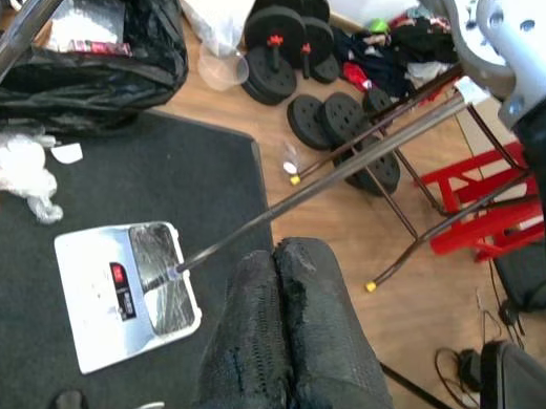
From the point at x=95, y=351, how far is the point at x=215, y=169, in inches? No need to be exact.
20 inches.

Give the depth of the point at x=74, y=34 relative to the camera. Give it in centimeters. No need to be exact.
80 centimeters.

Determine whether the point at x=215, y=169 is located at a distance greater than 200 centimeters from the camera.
No.

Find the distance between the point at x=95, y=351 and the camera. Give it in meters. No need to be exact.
0.74 meters.

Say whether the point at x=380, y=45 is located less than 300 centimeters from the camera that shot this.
Yes.

